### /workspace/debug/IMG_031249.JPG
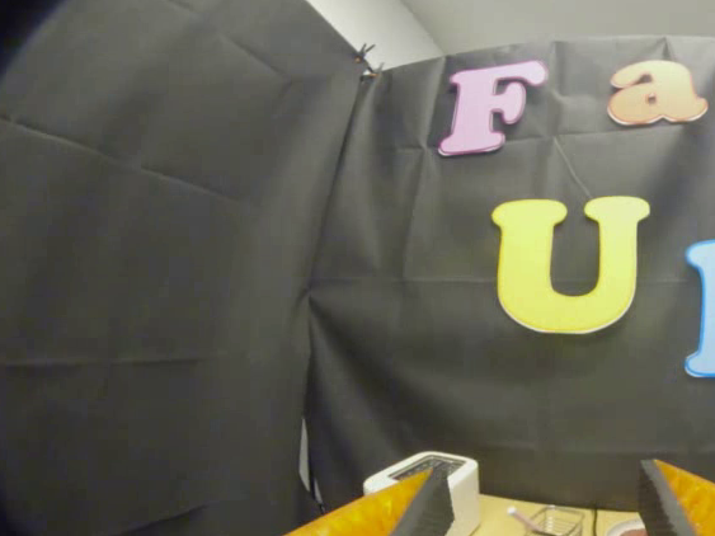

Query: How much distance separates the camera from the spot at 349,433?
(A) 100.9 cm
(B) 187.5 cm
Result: A
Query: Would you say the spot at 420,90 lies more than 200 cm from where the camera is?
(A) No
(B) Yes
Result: A
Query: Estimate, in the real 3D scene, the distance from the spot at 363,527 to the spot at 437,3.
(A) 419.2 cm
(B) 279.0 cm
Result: B
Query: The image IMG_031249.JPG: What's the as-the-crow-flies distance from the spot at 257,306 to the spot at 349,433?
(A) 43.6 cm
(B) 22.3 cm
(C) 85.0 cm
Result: A
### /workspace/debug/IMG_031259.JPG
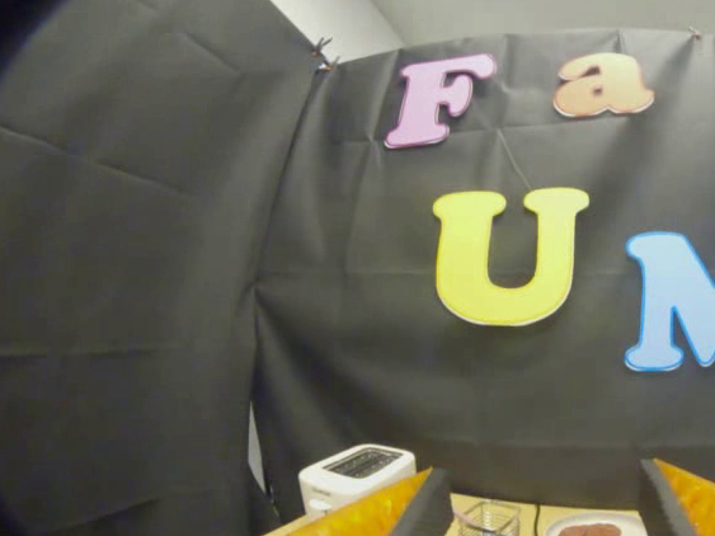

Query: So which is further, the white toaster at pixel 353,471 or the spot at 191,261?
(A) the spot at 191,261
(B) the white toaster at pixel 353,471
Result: A
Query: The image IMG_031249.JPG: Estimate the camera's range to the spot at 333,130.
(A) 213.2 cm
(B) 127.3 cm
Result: B
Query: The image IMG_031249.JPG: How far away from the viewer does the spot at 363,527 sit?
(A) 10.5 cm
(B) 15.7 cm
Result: A
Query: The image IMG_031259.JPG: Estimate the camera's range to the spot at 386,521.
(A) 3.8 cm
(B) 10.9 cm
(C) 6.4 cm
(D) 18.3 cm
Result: B
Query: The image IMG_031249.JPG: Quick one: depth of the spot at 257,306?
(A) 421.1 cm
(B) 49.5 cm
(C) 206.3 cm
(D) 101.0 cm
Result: D
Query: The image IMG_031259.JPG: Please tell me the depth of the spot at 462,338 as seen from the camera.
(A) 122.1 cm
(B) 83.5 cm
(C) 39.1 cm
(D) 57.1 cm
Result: B
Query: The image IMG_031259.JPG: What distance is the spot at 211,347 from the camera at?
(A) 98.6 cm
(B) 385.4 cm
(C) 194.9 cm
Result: A
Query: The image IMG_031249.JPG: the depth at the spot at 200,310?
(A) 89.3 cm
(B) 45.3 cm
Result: A
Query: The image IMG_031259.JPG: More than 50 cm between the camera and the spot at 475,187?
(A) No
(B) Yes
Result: B
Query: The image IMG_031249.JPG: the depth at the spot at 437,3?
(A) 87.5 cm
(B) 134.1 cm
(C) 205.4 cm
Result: C
